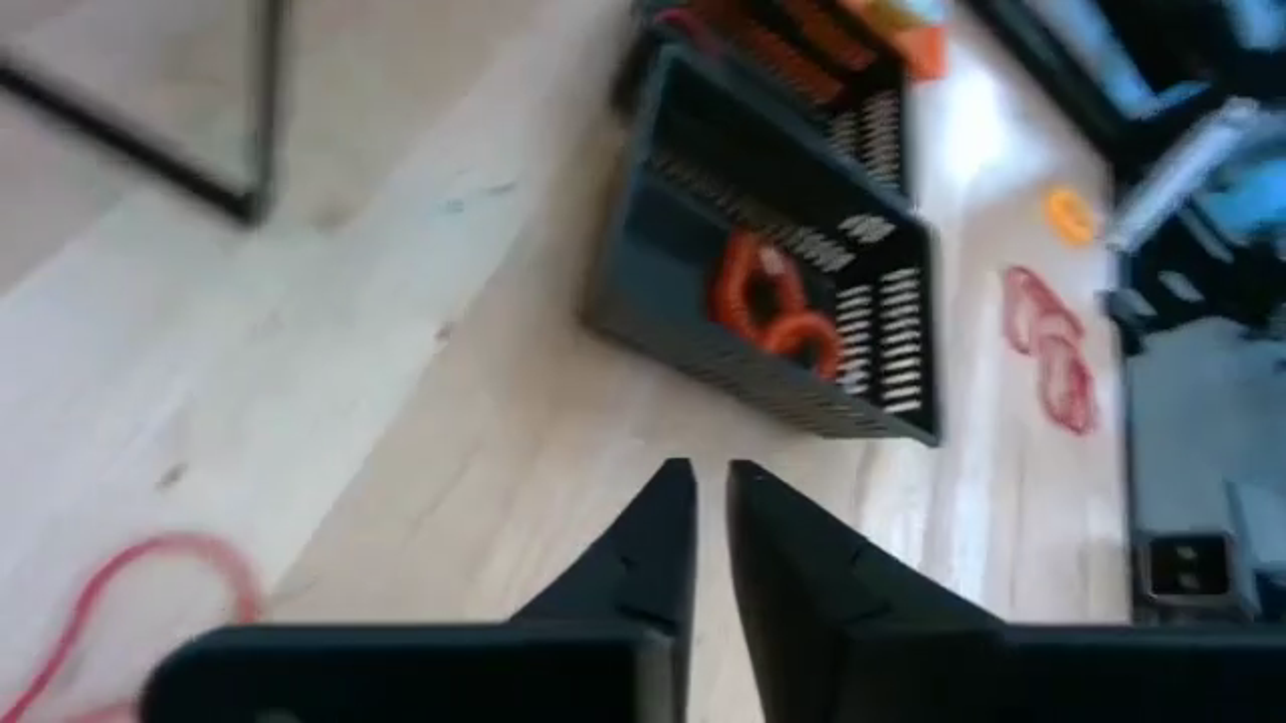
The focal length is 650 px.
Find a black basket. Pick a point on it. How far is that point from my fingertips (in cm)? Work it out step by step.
Where the fingertips would meet: pixel (708, 482), depth ≈ 11.0 cm
Black basket: pixel (730, 169), depth ≈ 28.2 cm
Ahead = object depth - fingertip depth = 28.2 - 11.0 = 17.2 cm
Right of the fingertips ≈ 2.5 cm
Down from the fingertips ≈ -10.5 cm
Straight-line distance = √(ahead² + right² + down²) = √(17.2² + 2.5² + (-10.5)²) = 20.3 cm
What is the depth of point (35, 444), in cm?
15.3
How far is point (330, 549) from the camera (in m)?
0.179
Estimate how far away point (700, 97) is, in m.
0.255
